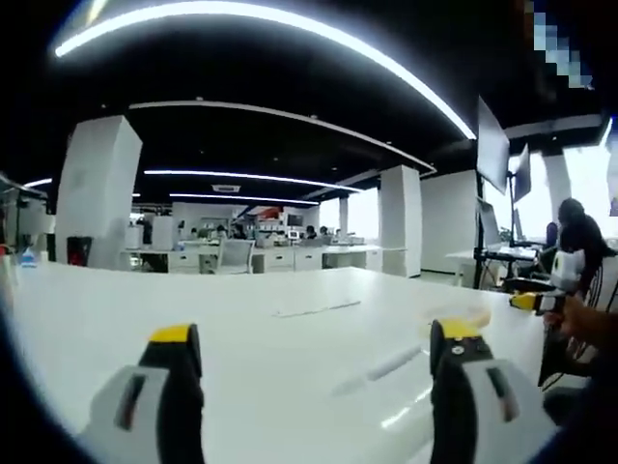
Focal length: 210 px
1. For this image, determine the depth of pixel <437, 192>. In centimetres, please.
458.2 centimetres.
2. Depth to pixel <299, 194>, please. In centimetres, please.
608.2 centimetres.
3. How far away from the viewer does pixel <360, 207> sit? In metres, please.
6.151 metres.
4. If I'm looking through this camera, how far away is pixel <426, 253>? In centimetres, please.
477.6 centimetres.
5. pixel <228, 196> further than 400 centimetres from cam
Yes.
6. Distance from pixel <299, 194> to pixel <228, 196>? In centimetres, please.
212.4 centimetres.
